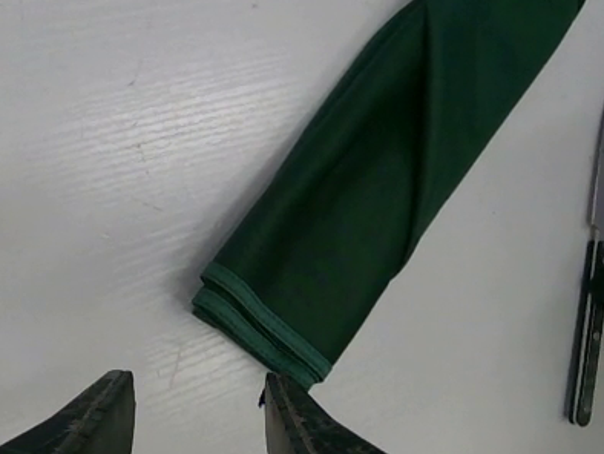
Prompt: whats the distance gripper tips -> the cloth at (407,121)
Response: Around 7.8 inches.

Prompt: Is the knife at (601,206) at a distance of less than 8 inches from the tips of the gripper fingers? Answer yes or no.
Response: No.

